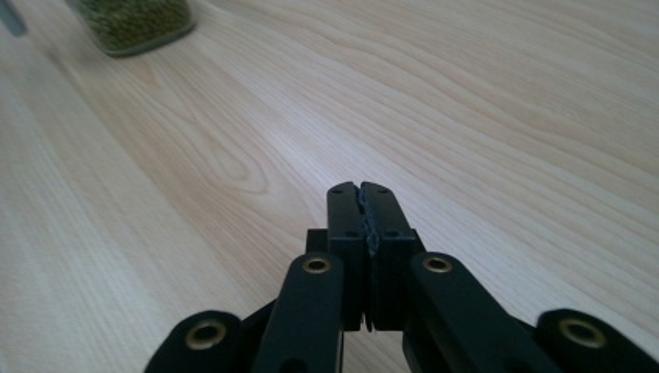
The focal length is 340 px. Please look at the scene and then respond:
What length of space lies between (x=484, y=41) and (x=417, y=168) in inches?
4.96

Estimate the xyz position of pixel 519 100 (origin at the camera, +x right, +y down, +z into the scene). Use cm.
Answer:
(11.3, -5.1, 19.9)

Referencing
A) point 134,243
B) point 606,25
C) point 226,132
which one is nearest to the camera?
point 134,243

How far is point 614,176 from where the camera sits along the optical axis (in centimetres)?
16.7

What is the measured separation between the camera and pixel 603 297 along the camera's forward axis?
0.436ft

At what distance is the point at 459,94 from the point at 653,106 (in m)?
0.11

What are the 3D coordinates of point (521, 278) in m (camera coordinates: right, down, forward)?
(0.080, 0.039, 0.140)

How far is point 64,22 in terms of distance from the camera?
26.7cm

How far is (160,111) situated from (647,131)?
0.28 meters

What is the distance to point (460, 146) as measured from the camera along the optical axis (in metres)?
0.18

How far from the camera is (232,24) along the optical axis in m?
0.26

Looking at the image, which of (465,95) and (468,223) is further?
(465,95)

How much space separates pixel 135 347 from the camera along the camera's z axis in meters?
0.13

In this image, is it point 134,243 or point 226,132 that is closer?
point 134,243

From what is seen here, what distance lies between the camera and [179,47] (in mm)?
241

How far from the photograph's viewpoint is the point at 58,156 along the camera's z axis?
0.18m

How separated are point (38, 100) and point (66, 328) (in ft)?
0.52

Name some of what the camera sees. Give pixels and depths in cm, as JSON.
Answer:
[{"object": "jar", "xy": [134, 24], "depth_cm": 22.4}]
